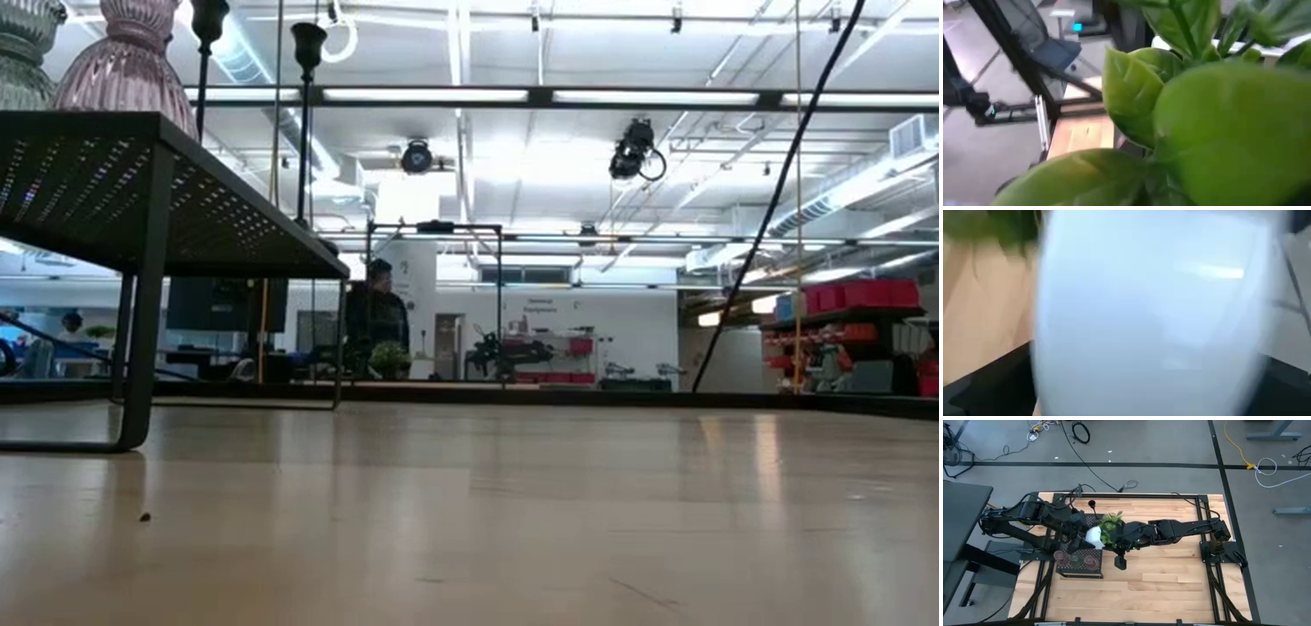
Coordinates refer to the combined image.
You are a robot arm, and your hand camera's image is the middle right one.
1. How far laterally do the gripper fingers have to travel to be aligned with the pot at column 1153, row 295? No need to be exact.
About 4 millimetres right.
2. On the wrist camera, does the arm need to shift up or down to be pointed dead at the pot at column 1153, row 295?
Up, in its own frame.
